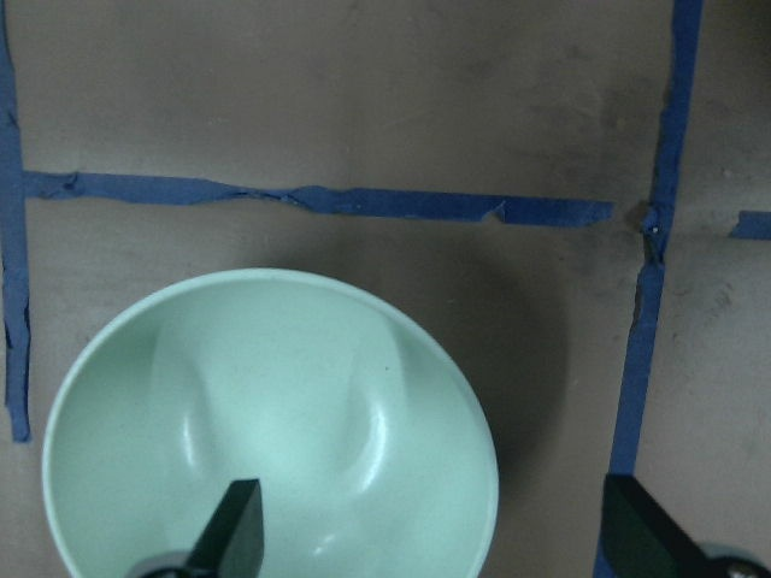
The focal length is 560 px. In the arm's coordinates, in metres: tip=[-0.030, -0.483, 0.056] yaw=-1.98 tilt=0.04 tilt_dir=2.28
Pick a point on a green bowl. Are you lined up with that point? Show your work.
Green bowl: pixel (290, 379)
Spot straight below the gripper: (424, 441)
Offset right in the picture ≈ -0.049 m
Offset up in the picture ≈ 0.018 m
Picture right, in the arm's axes = (cos(yaw), sin(yaw)) = (cos(-1.98), sin(-1.98)) = (-0.398, -0.917)
Picture up, in the arm's axes = (-sin(yaw), cos(yaw)) = (0.917, -0.398)
Move = offset right × picture right + offset up × picture up = -0.049 × (-0.398, -0.917) + 0.018 × (0.917, -0.398) = (0.036, 0.038) m
Target = tip + move = (-0.030, -0.483) + (0.036, 0.038) = (0.006, -0.445) m
Length of the move = √(0.036² + 0.038²) = 0.052 m
Lined up (within 0.02 m)? 0.052 ≥ 0.02, so no
